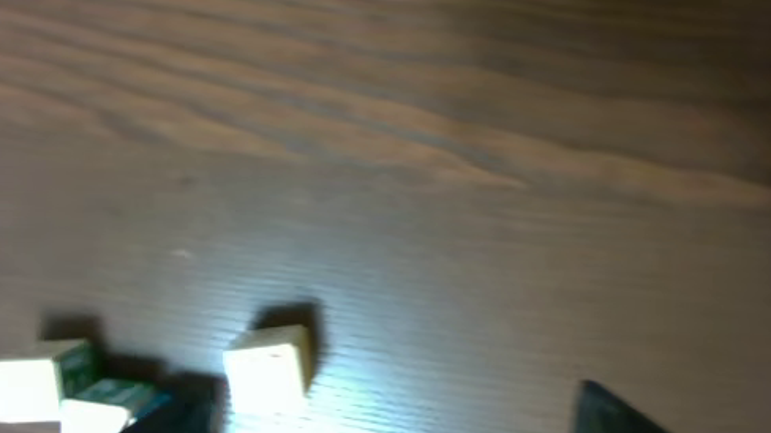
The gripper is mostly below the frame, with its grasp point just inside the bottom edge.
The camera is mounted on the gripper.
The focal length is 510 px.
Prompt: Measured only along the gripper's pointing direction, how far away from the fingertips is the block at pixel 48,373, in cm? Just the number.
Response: 11

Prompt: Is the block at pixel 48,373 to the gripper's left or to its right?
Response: left

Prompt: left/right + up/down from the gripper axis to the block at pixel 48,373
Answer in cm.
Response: 15 left / 8 down

